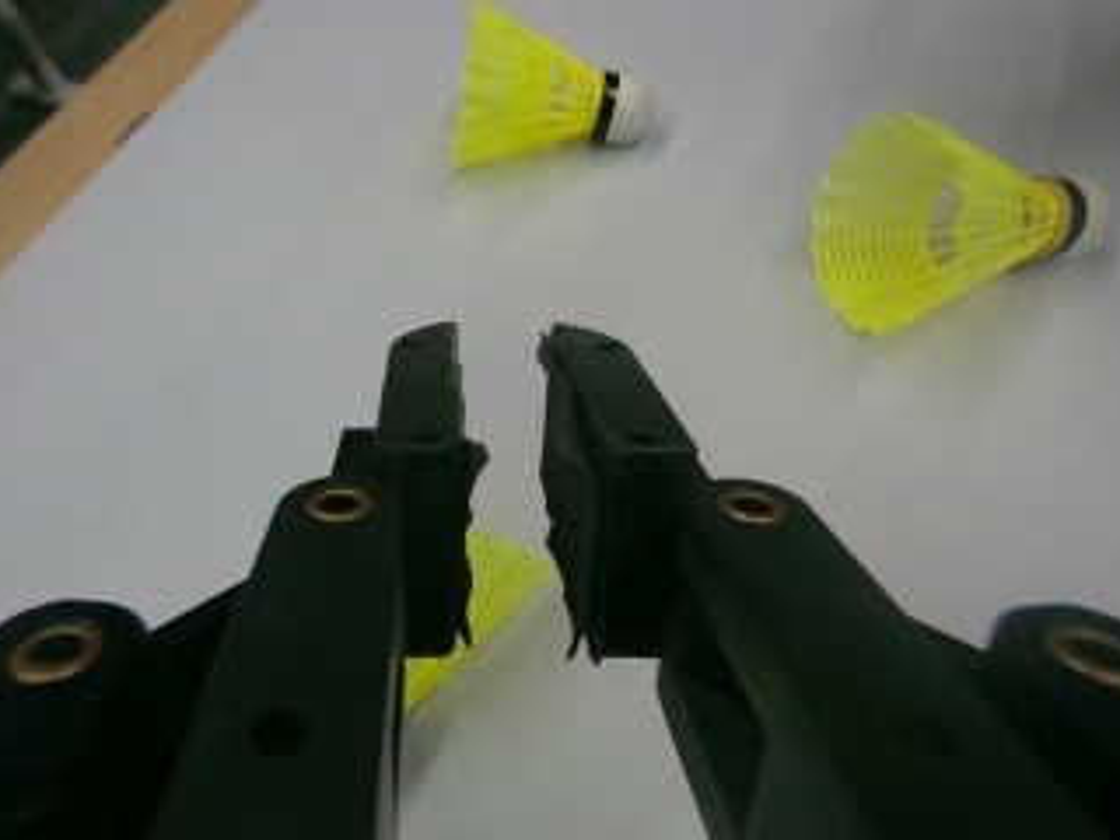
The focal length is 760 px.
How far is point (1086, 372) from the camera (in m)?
0.23
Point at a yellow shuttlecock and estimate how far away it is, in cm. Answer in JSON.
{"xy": [932, 218], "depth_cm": 24.5}
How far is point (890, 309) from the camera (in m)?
0.24
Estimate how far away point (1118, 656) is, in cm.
6.0
